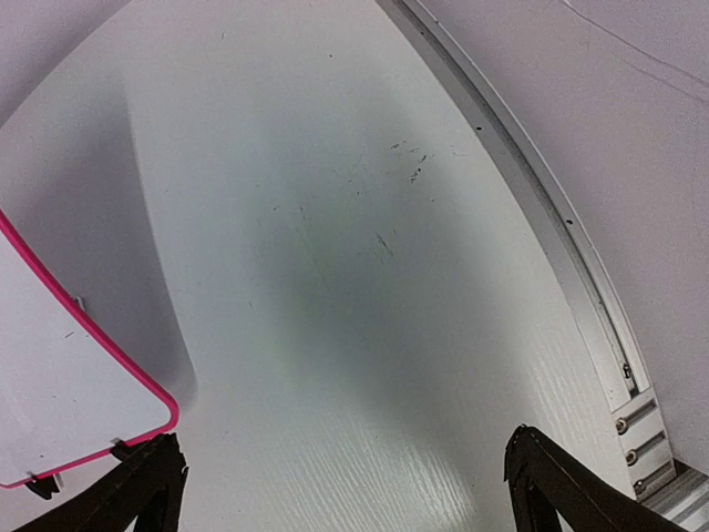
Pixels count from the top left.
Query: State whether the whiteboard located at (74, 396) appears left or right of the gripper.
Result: left
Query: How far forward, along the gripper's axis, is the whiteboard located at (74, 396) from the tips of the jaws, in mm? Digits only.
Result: 92
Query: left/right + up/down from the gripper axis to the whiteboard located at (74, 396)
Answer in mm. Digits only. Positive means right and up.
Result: -194, -91
